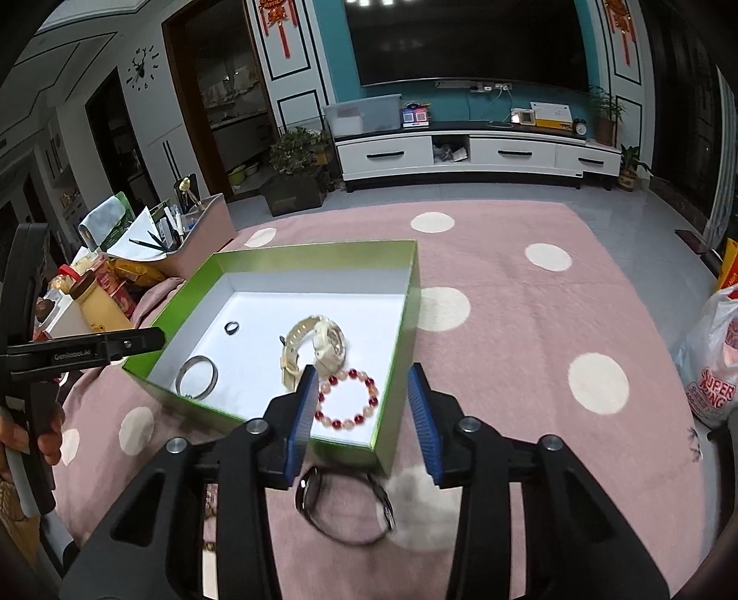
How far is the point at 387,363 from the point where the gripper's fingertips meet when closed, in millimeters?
132

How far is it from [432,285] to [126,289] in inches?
22.30

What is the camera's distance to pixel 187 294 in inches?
12.07

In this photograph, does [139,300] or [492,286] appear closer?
[492,286]

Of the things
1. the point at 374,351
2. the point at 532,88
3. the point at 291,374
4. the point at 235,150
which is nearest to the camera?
the point at 291,374

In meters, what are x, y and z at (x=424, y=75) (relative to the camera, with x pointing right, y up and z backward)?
(0.389, 1.466, -1.402)

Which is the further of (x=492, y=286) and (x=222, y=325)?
(x=222, y=325)

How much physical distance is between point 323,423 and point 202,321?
0.226 meters

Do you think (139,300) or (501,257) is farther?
(139,300)

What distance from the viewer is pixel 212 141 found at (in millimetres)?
2170

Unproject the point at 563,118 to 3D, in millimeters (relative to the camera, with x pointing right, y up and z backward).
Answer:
(1414, 1288, -1338)

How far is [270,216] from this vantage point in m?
1.821

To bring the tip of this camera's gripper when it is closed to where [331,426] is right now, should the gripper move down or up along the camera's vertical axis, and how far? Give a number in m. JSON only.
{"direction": "down", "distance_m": 0.068}

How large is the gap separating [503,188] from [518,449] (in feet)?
6.161

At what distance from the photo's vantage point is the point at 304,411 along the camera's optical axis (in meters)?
0.090

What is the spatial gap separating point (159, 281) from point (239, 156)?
10.088 feet

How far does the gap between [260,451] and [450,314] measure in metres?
0.253

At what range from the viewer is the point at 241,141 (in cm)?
280.8

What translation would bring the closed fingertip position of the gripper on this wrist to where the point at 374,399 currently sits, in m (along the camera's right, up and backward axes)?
(0.007, -0.047, -0.099)

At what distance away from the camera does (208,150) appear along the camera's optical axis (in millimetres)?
2152

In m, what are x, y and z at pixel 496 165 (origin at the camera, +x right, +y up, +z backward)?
(0.833, 0.847, -1.514)

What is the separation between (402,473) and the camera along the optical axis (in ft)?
0.590

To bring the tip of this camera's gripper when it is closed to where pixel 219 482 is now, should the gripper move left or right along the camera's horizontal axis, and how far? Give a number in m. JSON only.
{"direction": "left", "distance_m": 0.037}

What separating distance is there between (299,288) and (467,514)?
0.332 m

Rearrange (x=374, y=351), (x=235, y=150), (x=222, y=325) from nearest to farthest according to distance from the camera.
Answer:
(x=374, y=351)
(x=222, y=325)
(x=235, y=150)

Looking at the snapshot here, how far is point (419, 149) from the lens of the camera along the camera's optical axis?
5.098ft

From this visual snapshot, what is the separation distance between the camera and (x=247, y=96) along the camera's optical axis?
2.968 m
